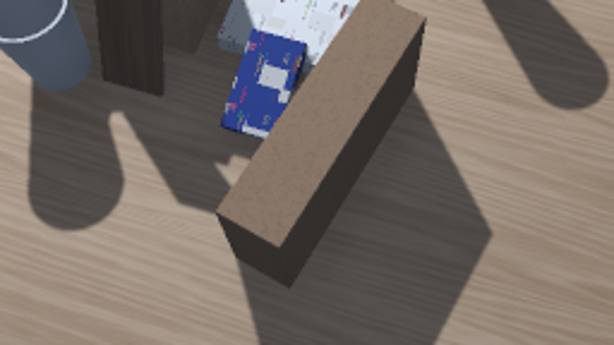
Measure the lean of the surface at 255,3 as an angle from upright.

about 90 deg

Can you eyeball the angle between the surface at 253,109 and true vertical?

about 75 deg

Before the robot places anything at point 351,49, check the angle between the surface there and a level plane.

about 0 deg

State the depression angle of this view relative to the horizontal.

about 68 deg

